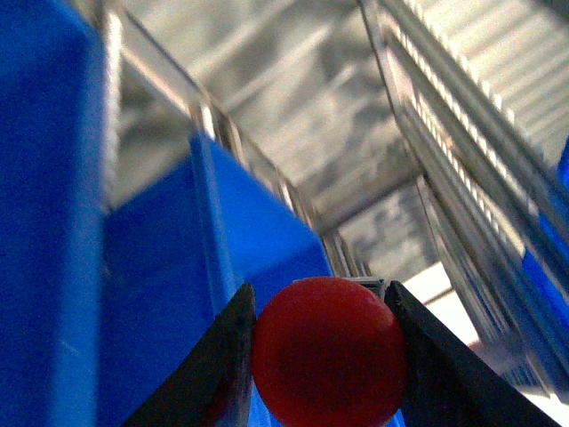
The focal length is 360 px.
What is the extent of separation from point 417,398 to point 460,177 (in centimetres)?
120.5

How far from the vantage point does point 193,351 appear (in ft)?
0.238

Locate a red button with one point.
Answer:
(328, 352)

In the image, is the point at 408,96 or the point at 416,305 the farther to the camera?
the point at 408,96

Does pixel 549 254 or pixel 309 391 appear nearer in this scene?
pixel 309 391

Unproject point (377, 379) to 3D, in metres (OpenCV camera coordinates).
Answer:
(0.021, 0.036, 0.078)

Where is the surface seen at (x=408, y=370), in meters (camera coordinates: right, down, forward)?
(0.027, 0.034, 0.078)

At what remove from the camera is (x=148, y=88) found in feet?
2.746

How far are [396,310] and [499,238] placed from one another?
1.101m

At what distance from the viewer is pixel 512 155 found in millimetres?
579

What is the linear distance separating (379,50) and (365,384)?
1.094 metres

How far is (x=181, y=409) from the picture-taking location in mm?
59

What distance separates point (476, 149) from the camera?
31.37 inches

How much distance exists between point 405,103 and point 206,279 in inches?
44.06

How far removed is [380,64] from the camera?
1054 mm

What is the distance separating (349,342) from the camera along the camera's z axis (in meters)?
0.080

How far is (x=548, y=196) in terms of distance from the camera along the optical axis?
1.752 ft

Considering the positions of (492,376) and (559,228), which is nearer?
(492,376)
